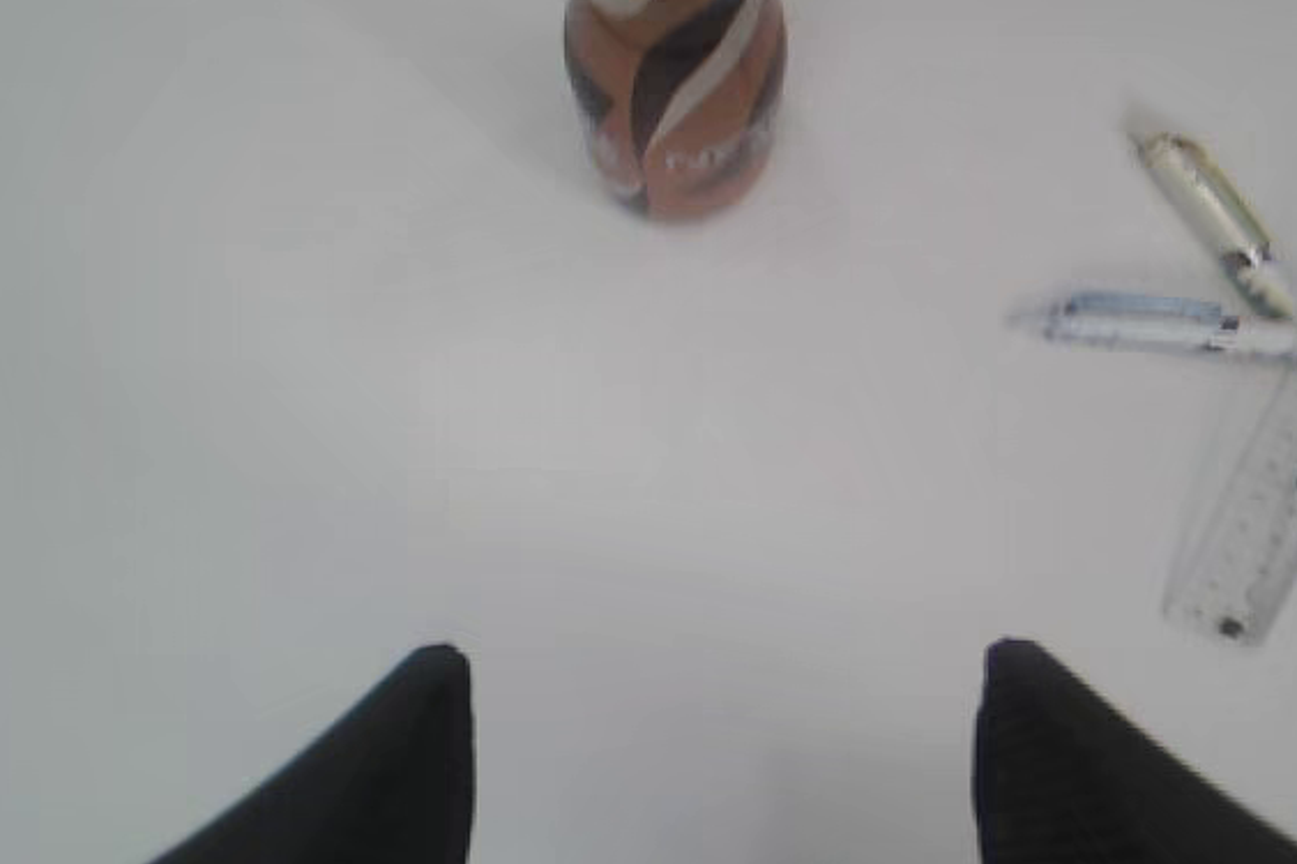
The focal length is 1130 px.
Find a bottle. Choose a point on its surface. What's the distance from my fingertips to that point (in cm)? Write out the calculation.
Where the fingertips would meet: at (725, 723), depth: about 12.0 cm
Bottle: at (673, 19), depth: about 23.7 cm
Ahead = object depth - fingertip depth = 23.7 - 12.0 = 11.7 cm
Right of the fingertips: about -0.9 cm
Down from the fingertips: about -11.6 cm
Straight-line distance = sqrt(ahead^2 + right^2 + down^2) = sqrt(11.7^2 + (-0.9)^2 + (-11.6)^2) = 16.5 cm
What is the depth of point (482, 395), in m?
0.352
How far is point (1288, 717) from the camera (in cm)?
34.5
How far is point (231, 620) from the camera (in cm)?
34.6
